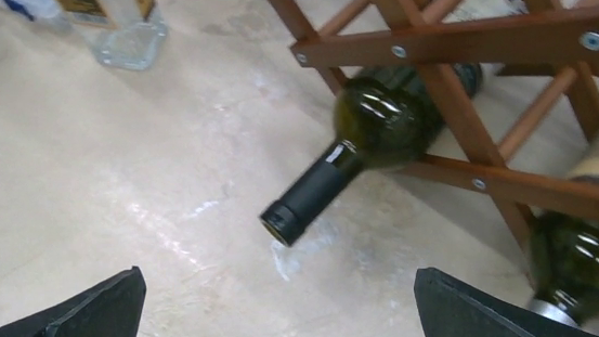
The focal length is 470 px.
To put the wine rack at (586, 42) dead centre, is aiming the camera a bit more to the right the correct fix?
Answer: yes
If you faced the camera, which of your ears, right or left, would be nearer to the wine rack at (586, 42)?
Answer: left
